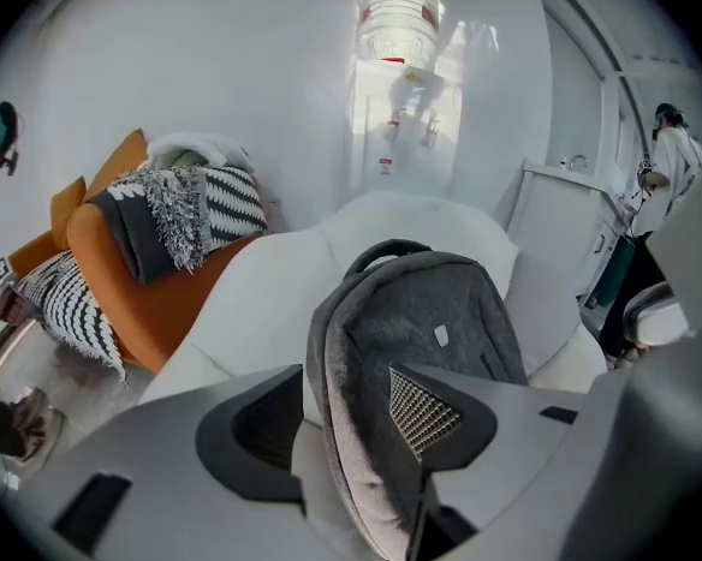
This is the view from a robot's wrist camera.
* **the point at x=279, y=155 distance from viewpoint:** 59.6 cm
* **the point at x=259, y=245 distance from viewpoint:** 24.5 cm
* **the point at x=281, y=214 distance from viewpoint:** 72.3 cm
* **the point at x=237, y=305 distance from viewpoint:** 19.6 cm
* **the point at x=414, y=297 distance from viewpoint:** 15.7 cm
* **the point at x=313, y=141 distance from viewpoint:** 58.7 cm
